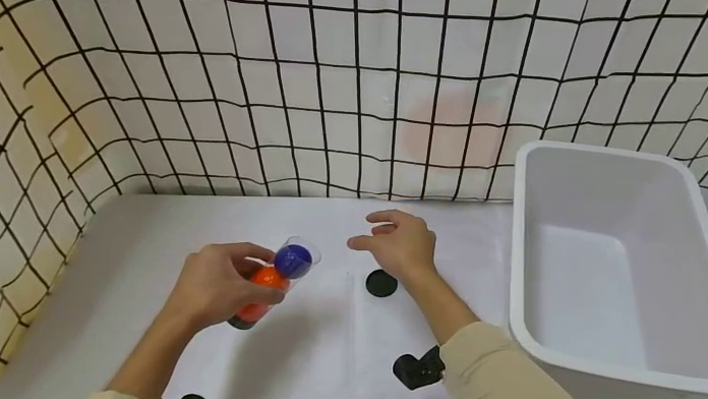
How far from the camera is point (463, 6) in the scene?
52.0 centimetres

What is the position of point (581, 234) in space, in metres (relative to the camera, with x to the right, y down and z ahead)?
(0.351, 0.061, 0.738)

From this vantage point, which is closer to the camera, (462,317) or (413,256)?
(462,317)

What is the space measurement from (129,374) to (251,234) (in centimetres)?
38.6

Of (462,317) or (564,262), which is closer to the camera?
(462,317)

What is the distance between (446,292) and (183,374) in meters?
0.366

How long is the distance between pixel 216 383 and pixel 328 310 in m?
0.166

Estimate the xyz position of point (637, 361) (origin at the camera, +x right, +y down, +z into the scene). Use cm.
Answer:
(36.6, 23.2, 62.7)

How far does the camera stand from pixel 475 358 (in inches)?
16.77

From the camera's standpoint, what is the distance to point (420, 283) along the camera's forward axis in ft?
1.623

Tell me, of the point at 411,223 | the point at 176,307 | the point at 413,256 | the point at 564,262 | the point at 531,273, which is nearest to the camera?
the point at 176,307

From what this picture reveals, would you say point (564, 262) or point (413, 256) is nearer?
point (413, 256)

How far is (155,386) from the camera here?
0.422 metres

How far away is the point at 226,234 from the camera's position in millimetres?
794

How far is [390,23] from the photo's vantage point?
21.66 inches

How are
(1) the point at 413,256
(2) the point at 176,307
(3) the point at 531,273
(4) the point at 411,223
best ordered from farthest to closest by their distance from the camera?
(3) the point at 531,273, (4) the point at 411,223, (1) the point at 413,256, (2) the point at 176,307

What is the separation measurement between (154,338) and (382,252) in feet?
0.753

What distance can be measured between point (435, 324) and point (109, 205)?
2.008 feet

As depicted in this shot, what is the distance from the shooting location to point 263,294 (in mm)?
543

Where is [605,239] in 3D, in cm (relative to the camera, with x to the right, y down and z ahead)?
(38.6, 6.8, 73.1)

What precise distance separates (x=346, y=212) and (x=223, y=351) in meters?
0.284

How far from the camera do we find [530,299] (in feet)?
2.167

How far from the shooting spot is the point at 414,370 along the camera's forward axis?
47.6 centimetres
